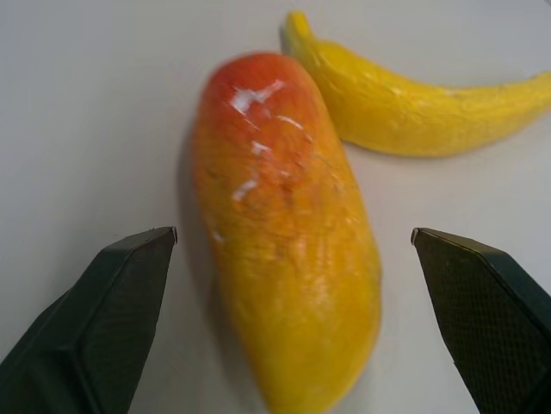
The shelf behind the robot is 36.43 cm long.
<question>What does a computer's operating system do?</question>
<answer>It manages the computer's hardware and lets other programs run.</answer>
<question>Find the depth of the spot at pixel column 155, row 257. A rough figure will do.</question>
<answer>0.08 m</answer>
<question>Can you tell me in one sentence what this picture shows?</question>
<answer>It shows a glossy red, orange and yellow mango-like object and a yellow banana on a pale surface, with two dark gripper fingers in the foreground.</answer>
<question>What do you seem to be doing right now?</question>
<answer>I seem to be lining up my gripper to pick up the mango-like object.</answer>
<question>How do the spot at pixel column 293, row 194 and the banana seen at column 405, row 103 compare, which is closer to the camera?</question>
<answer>the spot at pixel column 293, row 194</answer>
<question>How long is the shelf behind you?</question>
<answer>The shelf behind me is 36.43 cm long.</answer>
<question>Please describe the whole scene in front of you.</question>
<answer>A shiny, elongated mango-like object fades from red at the top to yellow at the bottom, and it lies on a plain, pale surface. A yellow banana, partly cut off by the edge of the photo, is at the upper right. My two dark gripper fingers reach in from the lower left and lower right.</answer>
